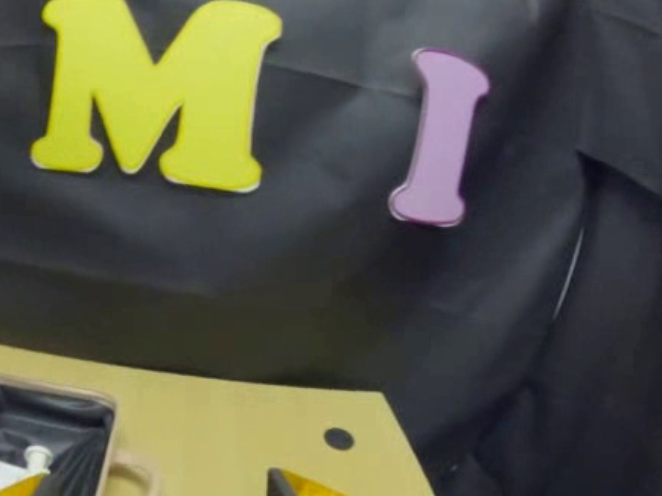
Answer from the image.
### Find the distance between the pump bottle near <34, 461> and the camera. Use millimetres. Return JSON.
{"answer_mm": 507}

### Is the spot at pixel <516, 375> in front of the spot at pixel <321, 337>, as seen from the camera? Return JSON.
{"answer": false}

### Determine the distance from the spot at pixel <516, 375> to the pump bottle near <34, 461>. Use millimetres. Return JSON.
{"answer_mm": 1031}

